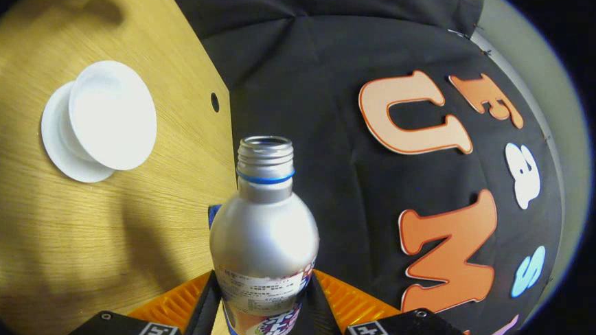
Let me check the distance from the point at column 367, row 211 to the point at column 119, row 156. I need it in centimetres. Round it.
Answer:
Straight line: 44 cm.
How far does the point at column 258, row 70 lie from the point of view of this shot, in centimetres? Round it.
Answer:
Approximately 56 cm.
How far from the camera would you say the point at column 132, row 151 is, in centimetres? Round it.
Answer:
10 cm or so.
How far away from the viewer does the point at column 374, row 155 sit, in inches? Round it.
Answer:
I'd estimate 19 in.
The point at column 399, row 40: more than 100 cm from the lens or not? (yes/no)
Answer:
no
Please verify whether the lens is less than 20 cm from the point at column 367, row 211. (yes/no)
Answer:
no
